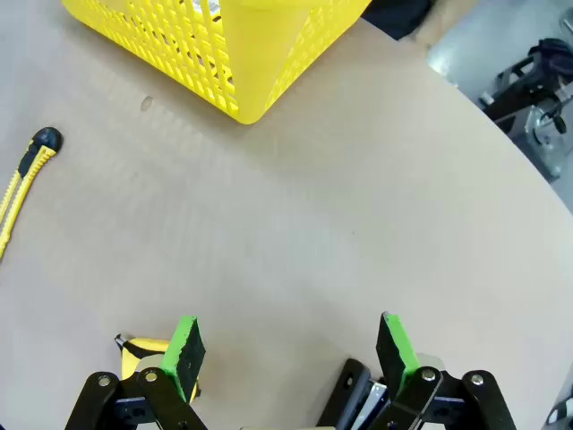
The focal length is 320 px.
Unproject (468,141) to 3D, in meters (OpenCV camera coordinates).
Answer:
(0.197, -0.089, 0.307)

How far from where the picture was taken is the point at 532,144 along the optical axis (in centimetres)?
92.0

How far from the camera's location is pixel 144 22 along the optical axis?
182 millimetres

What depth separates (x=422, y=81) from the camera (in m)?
0.31

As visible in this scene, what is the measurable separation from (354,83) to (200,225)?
19.9 centimetres

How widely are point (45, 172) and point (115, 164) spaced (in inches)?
3.03

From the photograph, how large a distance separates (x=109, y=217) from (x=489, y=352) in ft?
1.24

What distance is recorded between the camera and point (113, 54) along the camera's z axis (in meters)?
0.27

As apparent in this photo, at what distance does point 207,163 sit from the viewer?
0.26 metres

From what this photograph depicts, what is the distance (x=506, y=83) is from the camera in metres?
1.39

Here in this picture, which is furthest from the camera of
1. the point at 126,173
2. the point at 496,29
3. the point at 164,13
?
the point at 496,29

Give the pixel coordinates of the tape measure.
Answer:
(143, 352)

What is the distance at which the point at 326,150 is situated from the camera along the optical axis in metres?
0.28

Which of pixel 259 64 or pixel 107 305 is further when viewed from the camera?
pixel 107 305

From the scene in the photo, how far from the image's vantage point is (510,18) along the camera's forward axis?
171.3 cm

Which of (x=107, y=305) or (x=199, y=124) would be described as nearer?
(x=107, y=305)

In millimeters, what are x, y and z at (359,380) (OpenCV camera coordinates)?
(54, 117, 219)

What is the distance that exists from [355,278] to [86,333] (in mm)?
230
